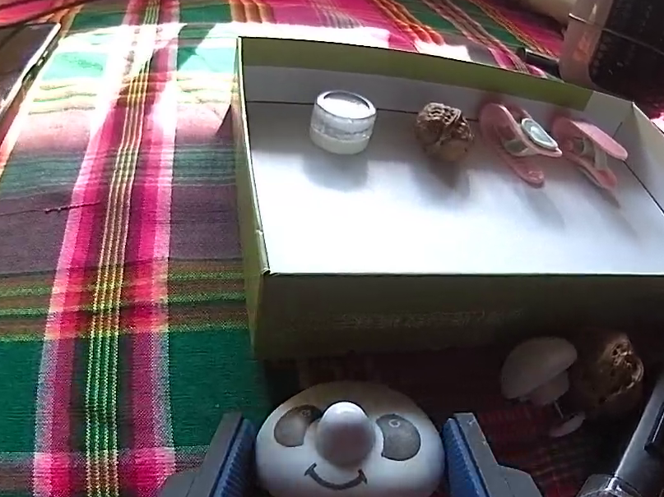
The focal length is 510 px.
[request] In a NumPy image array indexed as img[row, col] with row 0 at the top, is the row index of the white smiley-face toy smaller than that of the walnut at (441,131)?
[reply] no
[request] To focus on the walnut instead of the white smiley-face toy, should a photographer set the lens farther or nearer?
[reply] farther
